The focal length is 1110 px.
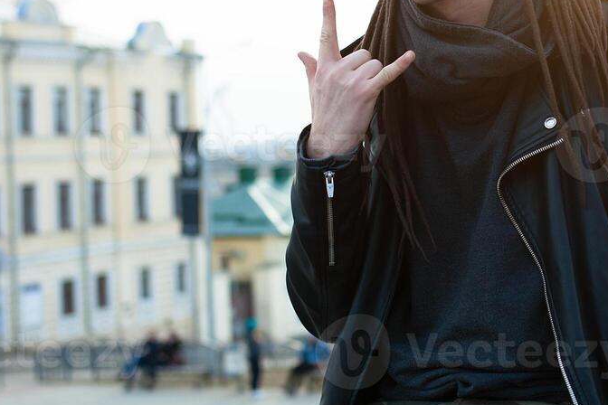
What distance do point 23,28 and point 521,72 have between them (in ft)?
107

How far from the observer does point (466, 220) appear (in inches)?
87.5

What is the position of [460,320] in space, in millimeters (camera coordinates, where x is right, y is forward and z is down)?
(308, 2178, 232)

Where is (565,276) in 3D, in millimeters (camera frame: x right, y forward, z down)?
(489, 2054, 139)

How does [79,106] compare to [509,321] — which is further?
[79,106]

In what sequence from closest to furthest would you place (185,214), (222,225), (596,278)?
(596,278) < (185,214) < (222,225)

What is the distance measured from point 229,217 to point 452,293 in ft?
91.3

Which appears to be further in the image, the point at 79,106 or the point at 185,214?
the point at 79,106

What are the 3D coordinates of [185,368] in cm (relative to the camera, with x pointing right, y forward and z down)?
(-265, 2564, 374)

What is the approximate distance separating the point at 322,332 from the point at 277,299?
32.4 metres

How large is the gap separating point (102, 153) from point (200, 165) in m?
16.0

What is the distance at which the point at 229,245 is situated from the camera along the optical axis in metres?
31.3

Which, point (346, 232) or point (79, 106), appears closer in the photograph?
point (346, 232)

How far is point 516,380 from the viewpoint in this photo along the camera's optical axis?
2.15m

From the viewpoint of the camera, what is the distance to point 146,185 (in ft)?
127

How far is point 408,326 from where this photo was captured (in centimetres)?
230

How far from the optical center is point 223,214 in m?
30.0

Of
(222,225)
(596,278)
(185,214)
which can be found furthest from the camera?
(222,225)

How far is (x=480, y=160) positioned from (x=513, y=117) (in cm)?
11

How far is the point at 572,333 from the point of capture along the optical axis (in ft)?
6.64

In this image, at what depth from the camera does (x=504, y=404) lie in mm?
2147

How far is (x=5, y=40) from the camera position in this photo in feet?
107

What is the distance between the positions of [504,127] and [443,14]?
11.0 inches
